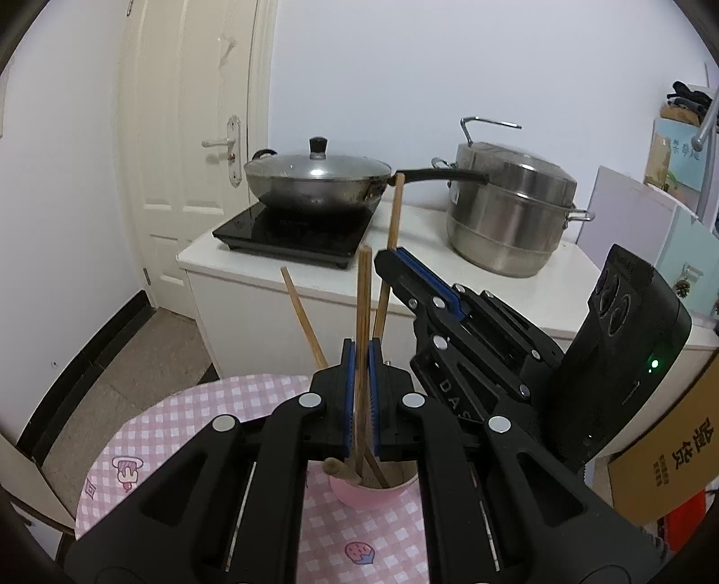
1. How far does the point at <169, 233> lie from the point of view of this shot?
108.0 centimetres
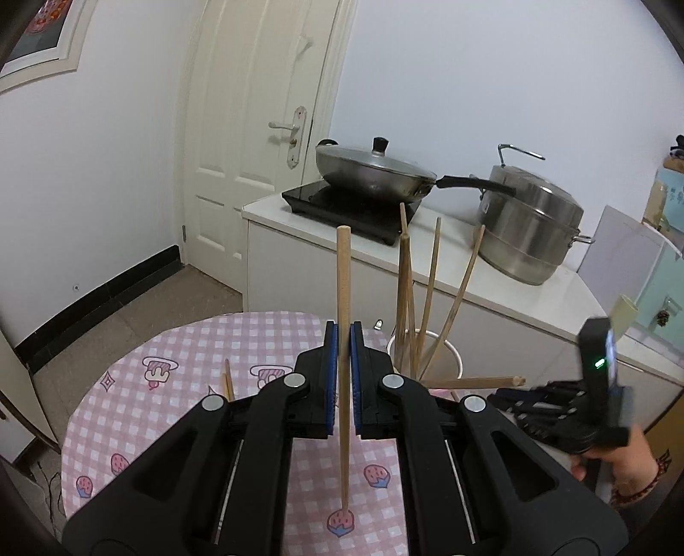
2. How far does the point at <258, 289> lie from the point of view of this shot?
63.6 centimetres
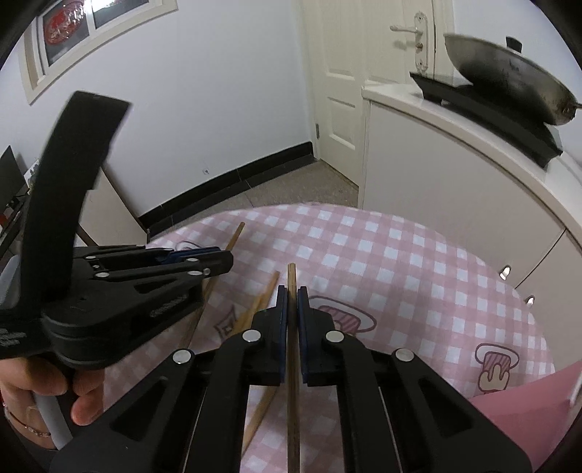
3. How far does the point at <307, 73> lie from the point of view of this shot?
115.6 centimetres
